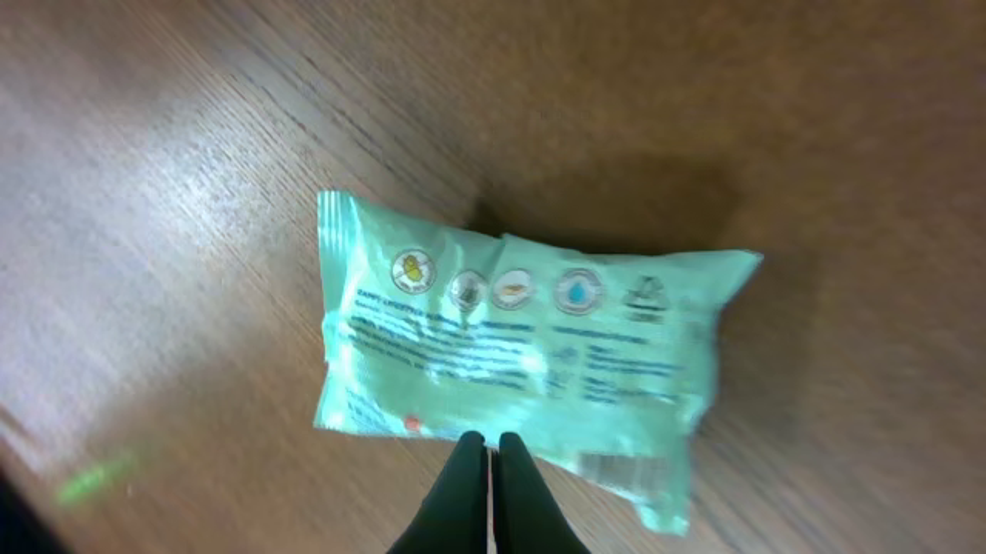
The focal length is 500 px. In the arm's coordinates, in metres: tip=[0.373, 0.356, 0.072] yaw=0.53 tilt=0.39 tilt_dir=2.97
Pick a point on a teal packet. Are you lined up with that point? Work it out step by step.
Teal packet: pixel (498, 336)
Going straight down, the gripper lands at: (537, 376)
Error right in the picture ≈ -0.010 m
Error up in the picture ≈ 0.011 m
Picture right, in the arm's axes = (cos(yaw), sin(yaw)) = (cos(0.53), sin(0.53)) = (0.863, 0.506)
Picture up, in the arm's axes = (-sin(yaw), cos(yaw)) = (-0.506, 0.863)
Move = error right · picture right + error up · picture up = -0.010 · (0.863, 0.506) + 0.011 · (-0.506, 0.863) = (-0.014, 0.004) m
Target = tip + move = (0.373, 0.356) + (-0.014, 0.004) = (0.359, 0.360) m
Length of the move = √((-0.014)² + 0.004²) = 0.015 m
Lined up (within 0.02 m)? 0.015 < 0.02, so yes
